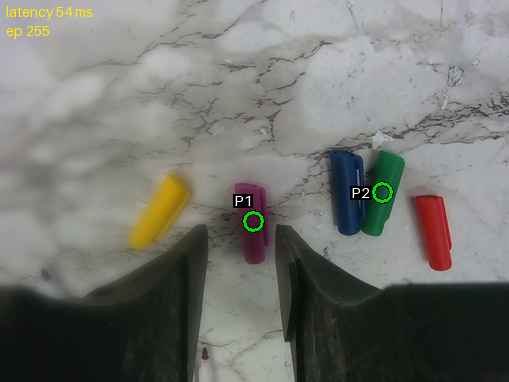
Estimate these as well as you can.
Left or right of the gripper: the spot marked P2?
right

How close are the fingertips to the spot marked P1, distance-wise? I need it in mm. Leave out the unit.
8

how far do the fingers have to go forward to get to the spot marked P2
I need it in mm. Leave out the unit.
13

